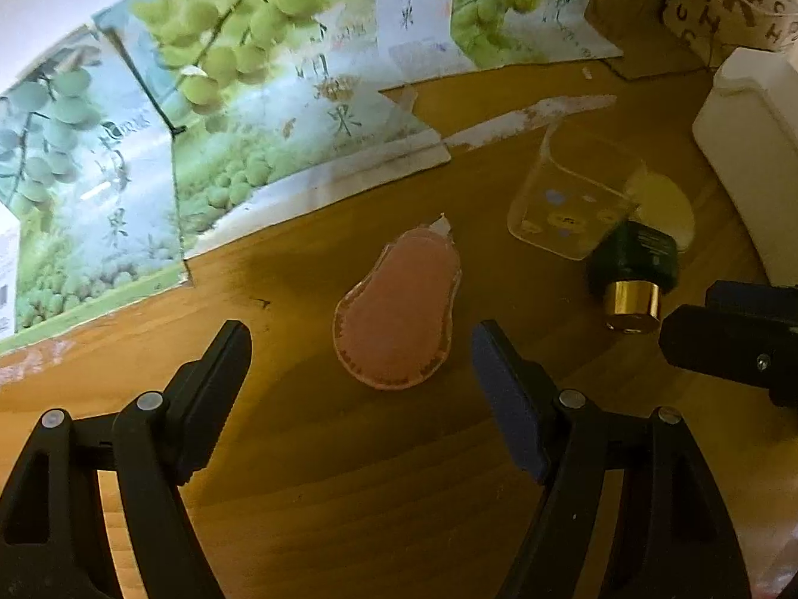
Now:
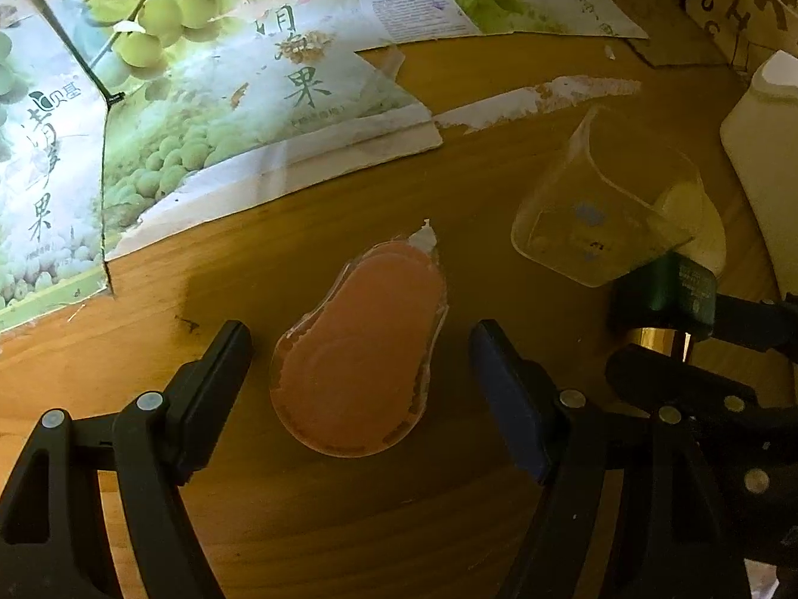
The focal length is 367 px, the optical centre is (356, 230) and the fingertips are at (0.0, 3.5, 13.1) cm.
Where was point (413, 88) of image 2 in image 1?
[426, 117]
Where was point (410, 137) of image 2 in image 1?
[425, 155]
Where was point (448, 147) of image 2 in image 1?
[455, 161]
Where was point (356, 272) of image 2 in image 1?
[393, 250]
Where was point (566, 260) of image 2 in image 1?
[552, 240]
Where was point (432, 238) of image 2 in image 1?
[447, 225]
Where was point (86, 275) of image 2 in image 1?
[166, 271]
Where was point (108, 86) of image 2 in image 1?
[173, 119]
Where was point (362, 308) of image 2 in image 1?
[398, 274]
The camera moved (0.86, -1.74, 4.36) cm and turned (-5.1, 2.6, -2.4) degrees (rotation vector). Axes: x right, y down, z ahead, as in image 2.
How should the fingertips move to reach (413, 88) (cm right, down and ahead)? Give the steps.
Match in image 1: (426, 117)
Lens distortion: small
With the camera's turn undone = (426, 117) rotated by (5.1, -2.6, 2.4) degrees = (416, 84)
Shift in y = 84 − 88 = -4 px, too small to triangulate
Depth ≈ 15.9 cm
Right of the camera ≈ 2.6 cm
Down from the camera ≈ -6.5 cm
Offset = (right, down, depth) − fingertips = (2.6, -6.5, 15.9) − (0.0, 3.5, 13.1) = (2.6, -10.0, 2.8) cm
Between the fingers? no
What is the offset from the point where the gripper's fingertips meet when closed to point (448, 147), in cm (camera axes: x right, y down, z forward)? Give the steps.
Match in image 1: (455, 161)
Lens distortion: too large to triangulate
Depth ≈ 14.8 cm
Right of the camera ≈ 3.8 cm
Down from the camera ≈ -3.5 cm
Offset = (right, down, depth) − fingertips = (3.8, -3.5, 14.8) − (0.0, 3.5, 13.1) = (3.8, -7.0, 1.7) cm
Between the fingers? no
